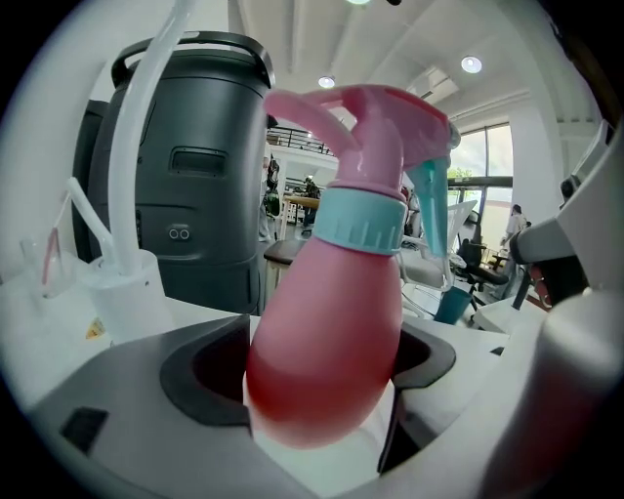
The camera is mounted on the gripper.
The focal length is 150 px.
Q: Find the depth of the spray bottle located at 332,332. I need it in meters. Roughly is fine. Just the number.
A: 0.06
Q: The spot at 192,222 or the spot at 372,302, which one's closer?
A: spot at 372,302
Q: How far back from the lens is the spot at 199,271? I need it in meters. Roughly is fine. Just the number.
A: 0.32
Q: If I'm looking through this camera, how far away is the spot at 307,166? I need it in meters. Roughly is fine. Just the number.
A: 5.29
